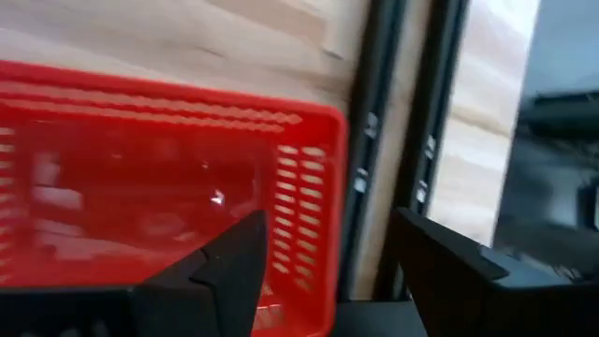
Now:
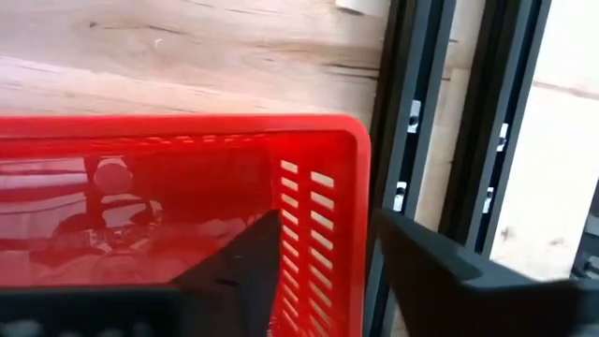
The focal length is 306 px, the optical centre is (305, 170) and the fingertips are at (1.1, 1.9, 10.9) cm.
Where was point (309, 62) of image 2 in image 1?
[304, 84]
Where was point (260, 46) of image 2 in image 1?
[273, 70]
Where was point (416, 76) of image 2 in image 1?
[373, 98]
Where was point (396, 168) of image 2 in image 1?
[360, 161]
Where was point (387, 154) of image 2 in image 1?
[355, 153]
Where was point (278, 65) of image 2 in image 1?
[284, 83]
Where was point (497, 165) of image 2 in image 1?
[428, 167]
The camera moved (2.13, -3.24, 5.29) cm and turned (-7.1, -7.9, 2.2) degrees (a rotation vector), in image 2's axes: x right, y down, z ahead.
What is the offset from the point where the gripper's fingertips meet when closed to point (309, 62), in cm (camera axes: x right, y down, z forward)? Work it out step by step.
Match in image 1: (304, 84)
Lens distortion: small
Without the rotation = (304, 84) rotated by (7.1, 7.9, -2.2) degrees = (343, 40)
Shift in x = 343 - 309 = 34 px
Pixels from centre = 343 - 305 = 38 px
Depth = (focal length · move right - pixels from centre · move ahead) / shift = (306 · 2.13 - 38 · 5.29) / 34 = (651.78 - 201.02) / 34 = 450.76 / 34 = 13.3 cm
Right of the camera = (x - centre x) · depth / focal length = (309 - 305) · 13.3 / 306 = 0.2 cm
Down from the camera = (y - centre y) · depth / focal length = (62 - 170) · 13.3 / 306 = -4.7 cm
Offset = (right, down, depth) - fingertips = (0.2, -4.7, 13.3) - (1.1, 1.9, 10.9) = (-0.9, -6.6, 2.4) cm
Between the fingers? no
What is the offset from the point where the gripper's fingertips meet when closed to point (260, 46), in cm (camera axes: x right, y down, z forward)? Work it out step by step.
Match in image 1: (273, 70)
Lens distortion: small
Without the rotation = (273, 70) rotated by (7.1, 7.9, -2.2) degrees = (310, 27)
Shift in x = 310 - 260 = 50 px
Pixels from centre = 310 - 305 = 5 px
Depth = (focal length · move right - pixels from centre · move ahead) / shift = (306 · 2.13 - 5 · 5.29) / 50 = (651.78 - 26.45) / 50 = 625.33 / 50 = 12.5 cm
Right of the camera = (x - centre x) · depth / focal length = (260 - 305) · 12.5 / 306 = -1.8 cm
Down from the camera = (y - centre y) · depth / focal length = (46 - 170) · 12.5 / 306 = -5.1 cm
Offset = (right, down, depth) - fingertips = (-1.8, -5.1, 12.5) - (1.1, 1.9, 10.9) = (-2.9, -7.0, 1.6) cm
Between the fingers? no
